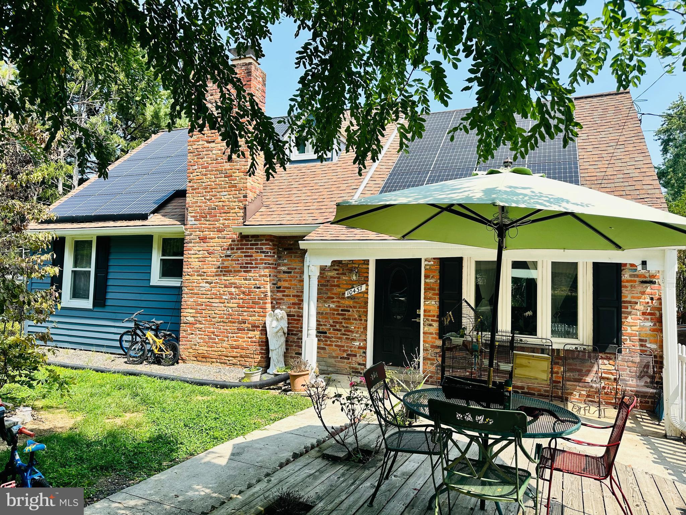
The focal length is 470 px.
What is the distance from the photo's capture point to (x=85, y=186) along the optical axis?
44.3ft

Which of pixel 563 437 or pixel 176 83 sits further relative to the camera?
pixel 176 83

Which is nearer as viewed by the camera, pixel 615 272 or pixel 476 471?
pixel 476 471

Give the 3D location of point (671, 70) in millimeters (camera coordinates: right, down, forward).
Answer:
(2407, -1371, 3455)

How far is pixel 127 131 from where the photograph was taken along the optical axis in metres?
26.8

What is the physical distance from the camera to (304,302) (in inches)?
351

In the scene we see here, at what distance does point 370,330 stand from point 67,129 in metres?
6.18

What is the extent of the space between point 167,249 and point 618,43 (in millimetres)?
9572

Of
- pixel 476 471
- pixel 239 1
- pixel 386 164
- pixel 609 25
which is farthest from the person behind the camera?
pixel 386 164

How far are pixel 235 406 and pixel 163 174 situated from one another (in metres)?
7.86

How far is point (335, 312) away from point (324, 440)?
439 cm

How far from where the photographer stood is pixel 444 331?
838 cm

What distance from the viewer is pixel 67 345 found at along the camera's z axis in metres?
11.6

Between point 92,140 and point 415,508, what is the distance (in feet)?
14.3

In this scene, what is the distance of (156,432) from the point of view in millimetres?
5727

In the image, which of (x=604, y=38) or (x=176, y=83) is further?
(x=176, y=83)

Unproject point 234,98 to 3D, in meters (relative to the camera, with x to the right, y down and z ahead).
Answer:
(-1.02, -1.50, 4.45)

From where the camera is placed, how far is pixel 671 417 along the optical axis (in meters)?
6.08

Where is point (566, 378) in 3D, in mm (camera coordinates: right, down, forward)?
(3604, 1941, 7598)

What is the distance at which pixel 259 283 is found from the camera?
30.7ft

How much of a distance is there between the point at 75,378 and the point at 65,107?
3.01 meters

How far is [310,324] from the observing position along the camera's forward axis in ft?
27.7

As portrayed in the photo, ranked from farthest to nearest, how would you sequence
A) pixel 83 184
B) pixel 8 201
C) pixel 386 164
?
pixel 83 184
pixel 386 164
pixel 8 201
